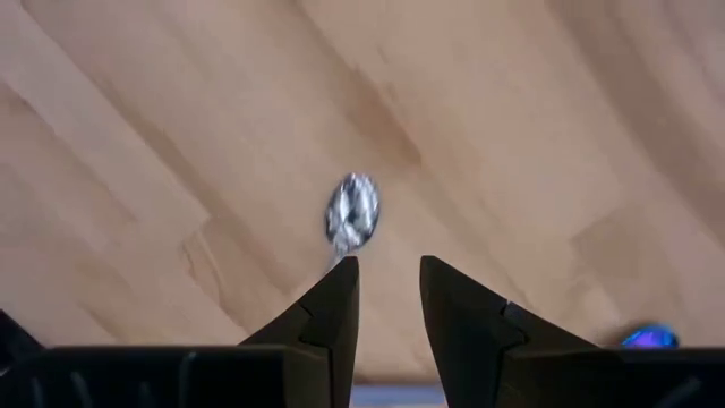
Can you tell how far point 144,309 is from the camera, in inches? 11.2
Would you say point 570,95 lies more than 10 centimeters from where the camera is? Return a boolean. True
